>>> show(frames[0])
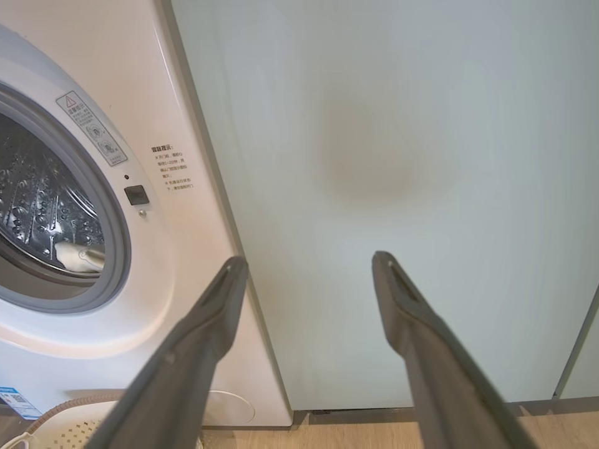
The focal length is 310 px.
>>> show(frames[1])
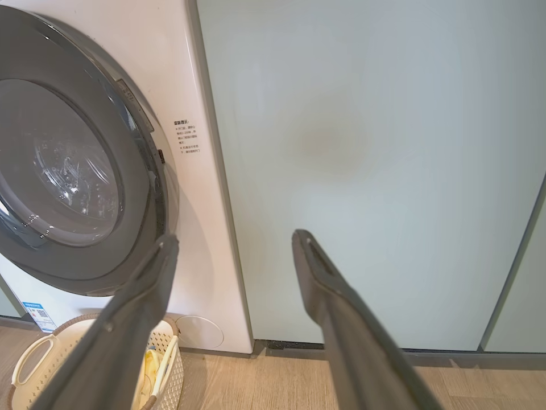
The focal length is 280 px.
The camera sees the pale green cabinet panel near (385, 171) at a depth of 38 cm.
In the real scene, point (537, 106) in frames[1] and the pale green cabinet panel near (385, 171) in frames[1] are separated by 17 cm, point to point.
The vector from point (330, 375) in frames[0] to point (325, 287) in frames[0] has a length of 17 cm.
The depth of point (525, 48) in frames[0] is 23 cm.
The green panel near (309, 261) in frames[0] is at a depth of 35 cm.
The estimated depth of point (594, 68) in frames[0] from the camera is 23 cm.
